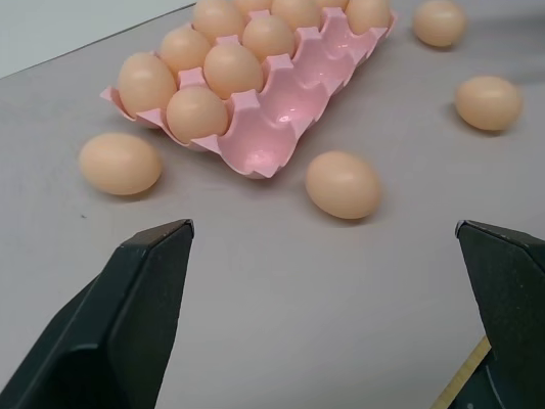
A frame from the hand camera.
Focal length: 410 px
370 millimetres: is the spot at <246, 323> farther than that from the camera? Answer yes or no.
no
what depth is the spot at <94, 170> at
roughly 23.4 centimetres
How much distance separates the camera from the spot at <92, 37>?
roughly 37.0 centimetres
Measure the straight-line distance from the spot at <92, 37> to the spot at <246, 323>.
roughly 30.9 centimetres
